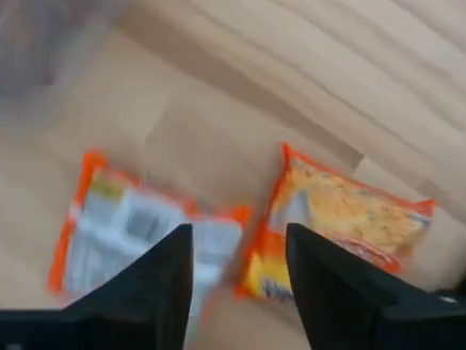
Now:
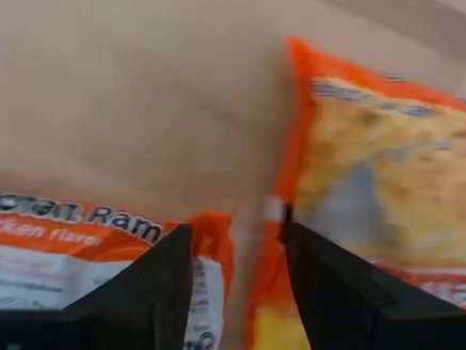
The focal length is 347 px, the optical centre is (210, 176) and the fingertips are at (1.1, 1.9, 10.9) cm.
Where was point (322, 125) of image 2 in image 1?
[291, 175]
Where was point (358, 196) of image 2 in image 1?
[301, 203]
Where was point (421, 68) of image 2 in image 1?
[335, 164]
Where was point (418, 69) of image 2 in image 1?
[333, 164]
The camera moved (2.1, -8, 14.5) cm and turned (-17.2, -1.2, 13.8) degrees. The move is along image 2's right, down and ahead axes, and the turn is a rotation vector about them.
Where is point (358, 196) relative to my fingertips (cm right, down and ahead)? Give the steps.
Same point in image 1: (301, 203)
Lens distortion: small
With the camera's turn undone = (301, 203) rotated by (17.2, 1.2, -13.8) degrees = (303, 74)
Shift in y = 74 − 196 = -122 px
Pixels from centre = 74 − 176 = -102 px
Depth = (focal length × move down − pixels from centre × move ahead) ÷ shift = (347 × (-8) − (-102) × 14.5) ÷ (-122) = (-2776 − (-1479)) ÷ (-122) = -1297 ÷ (-122) = 10.6 cm
Right of the camera = (x − centre x) × depth ÷ focal length = (358 − 210) × 10.6 ÷ 347 = 4.5 cm
Down from the camera = (y − centre y) × depth ÷ focal length = (196 − 176) × 10.6 ÷ 347 = 0.6 cm
Offset = (right, down, depth) − fingertips = (4.5, 0.6, 10.6) − (1.1, 1.9, 10.9) = (3.4, -1.3, -0.3) cm
Between the fingers? maybe
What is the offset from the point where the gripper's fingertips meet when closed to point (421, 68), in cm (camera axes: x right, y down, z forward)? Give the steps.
Same point in image 1: (335, 164)
Lens distortion: small
With the camera's turn undone = (335, 164) rotated by (17.2, 1.2, -13.8) degrees = (332, 22)
Shift in x = 332 − 421 = -89 px
Pixels from centre = 332 − 210 = 122 px
Depth = (focal length × move right − pixels from centre × move ahead) ÷ shift = (347 × 2.1 − 122 × 14.5) ÷ (-89) = (728.7 − 1769) ÷ (-89) = -1040.3 ÷ (-89) = 11.7 cm
Right of the camera = (x − centre x) × depth ÷ focal length = (421 − 210) × 11.7 ÷ 347 = 7.1 cm
Down from the camera = (y − centre y) × depth ÷ focal length = (68 − 176) × 11.7 ÷ 347 = -3.6 cm
Offset = (right, down, depth) − fingertips = (7.1, -3.6, 11.7) − (1.1, 1.9, 10.9) = (6.0, -5.5, 0.8) cm
Between the fingers? no
